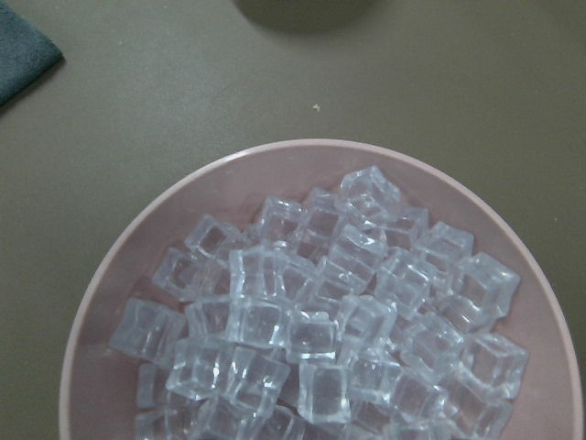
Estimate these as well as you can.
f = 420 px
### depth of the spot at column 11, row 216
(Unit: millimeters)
279 mm

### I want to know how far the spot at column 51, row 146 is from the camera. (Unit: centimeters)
29.5 cm

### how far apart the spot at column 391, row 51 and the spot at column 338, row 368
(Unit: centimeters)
24.8 cm

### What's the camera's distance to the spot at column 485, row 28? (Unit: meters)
0.343 m

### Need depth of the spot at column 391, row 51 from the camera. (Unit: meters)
0.332 m

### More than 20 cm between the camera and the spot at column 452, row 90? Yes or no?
yes

